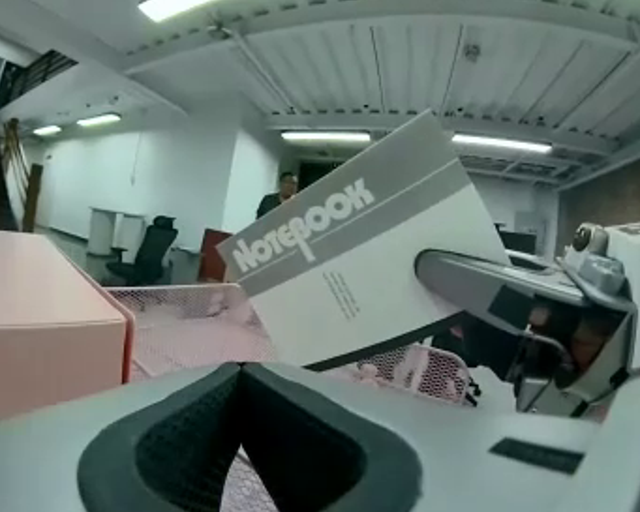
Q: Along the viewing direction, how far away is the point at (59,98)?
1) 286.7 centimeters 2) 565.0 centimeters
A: 1)
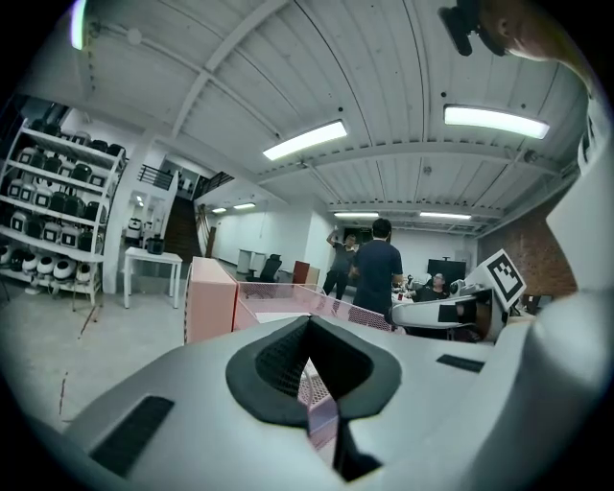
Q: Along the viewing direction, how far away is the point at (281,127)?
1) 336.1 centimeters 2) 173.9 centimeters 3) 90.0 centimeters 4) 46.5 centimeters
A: 2)
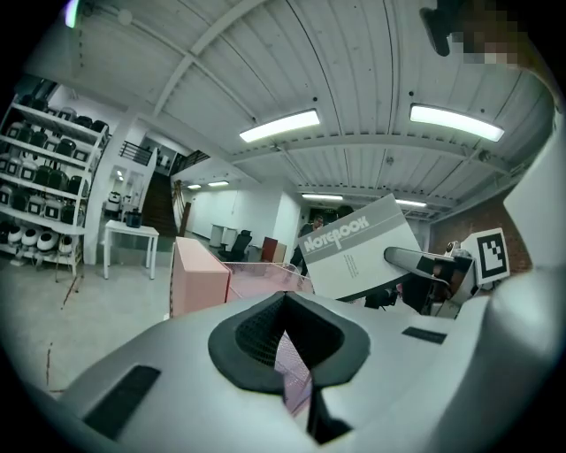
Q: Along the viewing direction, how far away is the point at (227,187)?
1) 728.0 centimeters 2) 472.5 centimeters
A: 2)
